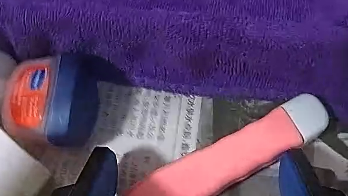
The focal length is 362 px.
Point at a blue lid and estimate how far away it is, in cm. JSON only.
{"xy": [76, 101], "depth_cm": 12.3}
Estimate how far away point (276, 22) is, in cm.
11.2
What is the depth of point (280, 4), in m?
0.16
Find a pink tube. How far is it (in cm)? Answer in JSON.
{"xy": [214, 163], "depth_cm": 11.7}
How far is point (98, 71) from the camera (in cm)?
13.7
